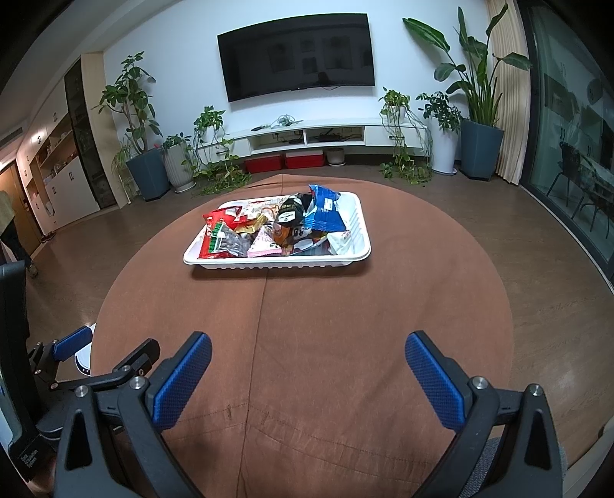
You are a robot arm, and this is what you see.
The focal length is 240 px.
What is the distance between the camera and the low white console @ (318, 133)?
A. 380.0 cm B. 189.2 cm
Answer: B
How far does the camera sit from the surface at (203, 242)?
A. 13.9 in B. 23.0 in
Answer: A
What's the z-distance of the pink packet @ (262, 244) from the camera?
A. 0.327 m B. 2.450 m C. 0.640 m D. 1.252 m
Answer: A
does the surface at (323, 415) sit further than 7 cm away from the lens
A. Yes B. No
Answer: A
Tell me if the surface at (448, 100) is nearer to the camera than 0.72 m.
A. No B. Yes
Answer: A
